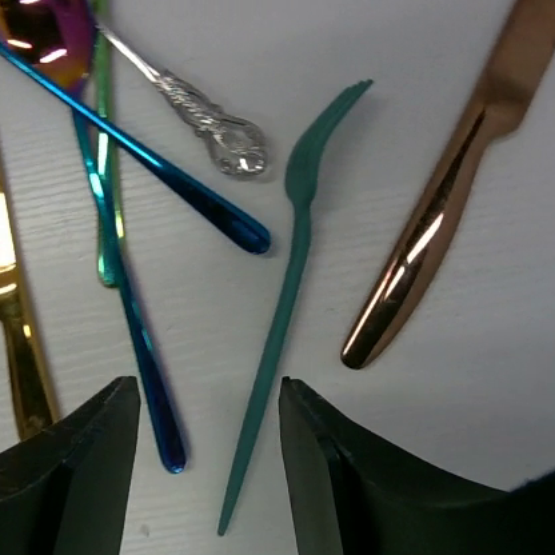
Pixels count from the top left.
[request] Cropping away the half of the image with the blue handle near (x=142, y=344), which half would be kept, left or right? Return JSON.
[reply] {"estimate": "right"}
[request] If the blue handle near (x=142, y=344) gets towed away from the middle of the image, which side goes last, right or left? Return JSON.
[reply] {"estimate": "right"}
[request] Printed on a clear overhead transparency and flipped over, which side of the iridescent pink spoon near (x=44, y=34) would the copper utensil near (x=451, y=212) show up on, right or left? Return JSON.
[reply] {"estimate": "left"}
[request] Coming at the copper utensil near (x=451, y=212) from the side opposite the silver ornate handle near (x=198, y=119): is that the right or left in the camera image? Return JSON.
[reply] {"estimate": "right"}
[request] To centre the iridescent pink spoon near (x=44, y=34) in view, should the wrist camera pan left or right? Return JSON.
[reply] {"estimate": "left"}
